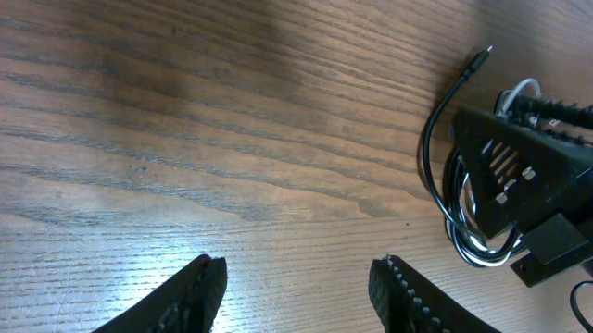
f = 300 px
1. Compute the depth of the spot at [406, 48] in camera coordinates.
[A] 36.0 centimeters [B] 6.3 centimeters [C] 11.2 centimeters [D] 20.1 centimeters
D
2. Looking at this photo, is the spot at [447, 131] farther from the camera than the spot at [162, 274]?
[A] Yes [B] No
A
3. What's the depth of the spot at [199, 48] in this frame?
[A] 7.4 centimeters [B] 20.8 centimeters [C] 14.7 centimeters [D] 10.4 centimeters
C
4. Tell me if the spot at [25, 72] is beyond 17 centimeters from the camera.
[A] Yes [B] No
B
5. Let me know the depth of the spot at [325, 321].
[A] 2.3 centimeters [B] 20.7 centimeters [C] 9.9 centimeters [D] 4.7 centimeters
B
